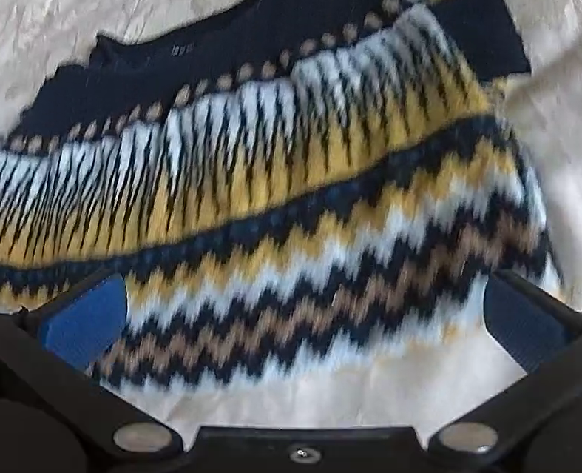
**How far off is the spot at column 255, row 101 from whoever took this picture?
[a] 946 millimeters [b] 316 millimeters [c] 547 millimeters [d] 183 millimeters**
b

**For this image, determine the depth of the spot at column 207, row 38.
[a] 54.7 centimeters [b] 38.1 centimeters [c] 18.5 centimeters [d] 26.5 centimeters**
b

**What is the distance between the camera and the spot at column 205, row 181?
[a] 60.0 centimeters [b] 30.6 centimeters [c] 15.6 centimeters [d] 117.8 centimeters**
b

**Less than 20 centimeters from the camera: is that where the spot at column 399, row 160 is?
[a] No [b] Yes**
a

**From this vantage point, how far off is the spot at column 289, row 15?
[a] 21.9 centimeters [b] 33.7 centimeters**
b

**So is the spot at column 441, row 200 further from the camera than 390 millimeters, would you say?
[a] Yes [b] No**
b

